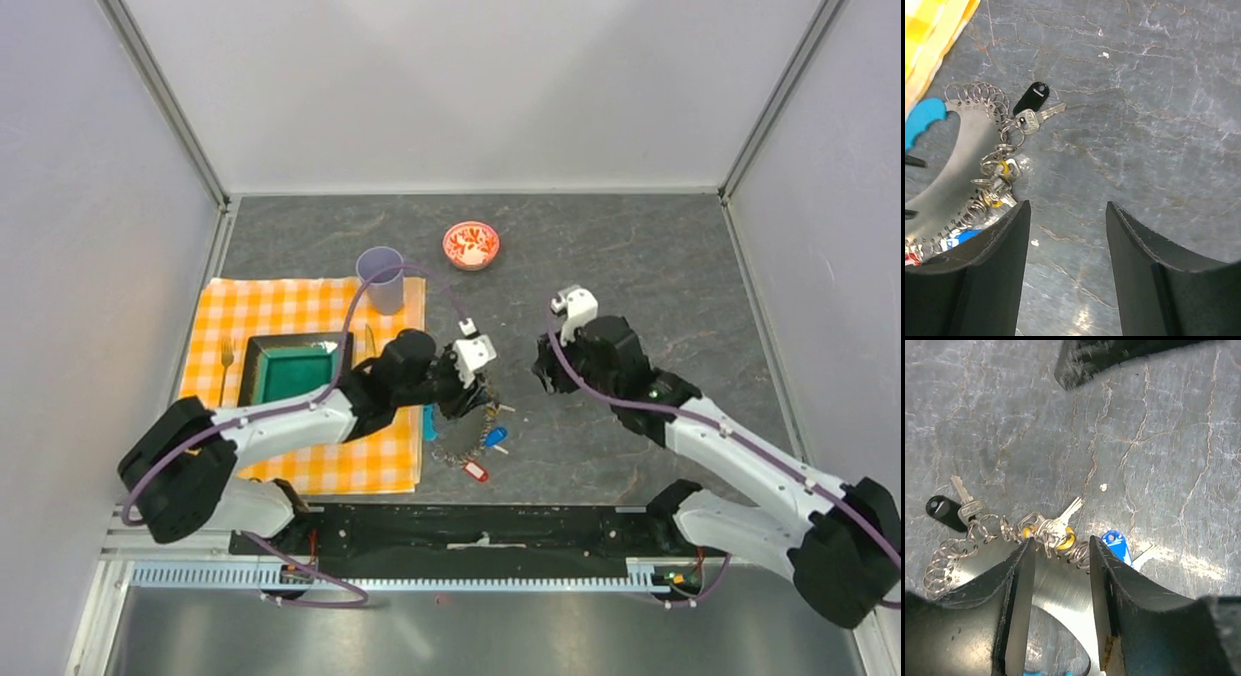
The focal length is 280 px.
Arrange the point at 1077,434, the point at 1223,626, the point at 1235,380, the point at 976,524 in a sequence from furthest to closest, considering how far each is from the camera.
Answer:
1. the point at 1235,380
2. the point at 1077,434
3. the point at 976,524
4. the point at 1223,626

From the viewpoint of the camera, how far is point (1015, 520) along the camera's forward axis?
0.246 meters

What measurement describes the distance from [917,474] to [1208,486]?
275 mm

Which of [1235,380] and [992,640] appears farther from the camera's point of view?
[1235,380]

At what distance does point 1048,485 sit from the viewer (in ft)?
0.839

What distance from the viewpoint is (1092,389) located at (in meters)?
0.282

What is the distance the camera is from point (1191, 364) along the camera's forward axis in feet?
0.968

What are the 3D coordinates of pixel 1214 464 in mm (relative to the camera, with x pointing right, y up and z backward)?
(138, 42, -269)

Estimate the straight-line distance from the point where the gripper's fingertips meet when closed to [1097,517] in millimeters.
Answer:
106

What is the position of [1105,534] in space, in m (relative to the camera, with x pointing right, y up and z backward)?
(0.029, -0.024, -0.248)

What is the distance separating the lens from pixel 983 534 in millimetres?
242

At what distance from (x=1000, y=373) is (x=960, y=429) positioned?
74 millimetres

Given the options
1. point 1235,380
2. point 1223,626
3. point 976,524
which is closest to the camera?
point 1223,626

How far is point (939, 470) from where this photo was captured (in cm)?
25.4

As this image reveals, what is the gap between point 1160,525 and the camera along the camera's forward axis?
0.253 m

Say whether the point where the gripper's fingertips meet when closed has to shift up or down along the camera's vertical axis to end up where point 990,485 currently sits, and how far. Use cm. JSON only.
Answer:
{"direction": "up", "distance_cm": 4.0}

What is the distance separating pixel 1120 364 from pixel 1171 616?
0.121 metres

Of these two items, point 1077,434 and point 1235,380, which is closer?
point 1077,434

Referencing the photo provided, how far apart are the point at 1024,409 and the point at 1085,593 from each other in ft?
0.608

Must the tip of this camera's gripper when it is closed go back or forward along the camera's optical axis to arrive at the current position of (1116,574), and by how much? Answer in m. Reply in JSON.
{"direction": "back", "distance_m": 0.053}

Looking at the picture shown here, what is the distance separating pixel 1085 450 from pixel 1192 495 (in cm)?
11.0

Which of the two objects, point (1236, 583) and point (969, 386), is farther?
point (969, 386)

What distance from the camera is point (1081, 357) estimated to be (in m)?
0.122

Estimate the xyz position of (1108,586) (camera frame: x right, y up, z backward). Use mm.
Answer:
(11, -25, -87)

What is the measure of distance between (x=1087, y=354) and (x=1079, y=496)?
14.5 centimetres

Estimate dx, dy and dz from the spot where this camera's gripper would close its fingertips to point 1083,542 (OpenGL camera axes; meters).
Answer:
(0.016, -0.012, -0.096)

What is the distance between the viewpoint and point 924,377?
0.276 metres
